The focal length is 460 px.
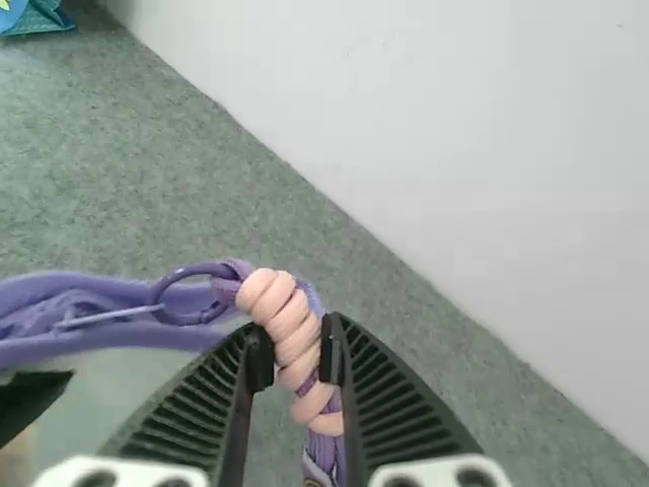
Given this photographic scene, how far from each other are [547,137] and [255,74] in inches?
12.13

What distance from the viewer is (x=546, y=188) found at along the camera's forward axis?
1.374ft

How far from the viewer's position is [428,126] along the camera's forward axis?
43.4cm

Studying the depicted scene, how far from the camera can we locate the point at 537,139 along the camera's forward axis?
15.69 inches

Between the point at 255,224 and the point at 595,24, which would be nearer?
the point at 595,24

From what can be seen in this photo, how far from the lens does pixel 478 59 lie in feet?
1.273

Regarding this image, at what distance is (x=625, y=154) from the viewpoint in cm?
37.3

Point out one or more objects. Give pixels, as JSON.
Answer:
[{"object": "pink coiled cord", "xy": [277, 309]}]

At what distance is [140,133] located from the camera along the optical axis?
1.585ft

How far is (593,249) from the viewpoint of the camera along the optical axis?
429mm

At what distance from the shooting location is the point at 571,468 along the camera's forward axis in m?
0.439

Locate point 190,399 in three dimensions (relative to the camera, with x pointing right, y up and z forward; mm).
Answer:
(-26, -32, 93)

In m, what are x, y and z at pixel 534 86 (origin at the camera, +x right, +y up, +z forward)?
(0.176, 0.126, 0.379)

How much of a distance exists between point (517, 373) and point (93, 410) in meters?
0.400

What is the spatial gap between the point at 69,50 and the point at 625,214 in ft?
1.943

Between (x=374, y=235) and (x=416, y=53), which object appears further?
(x=374, y=235)

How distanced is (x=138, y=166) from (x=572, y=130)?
1.294 ft
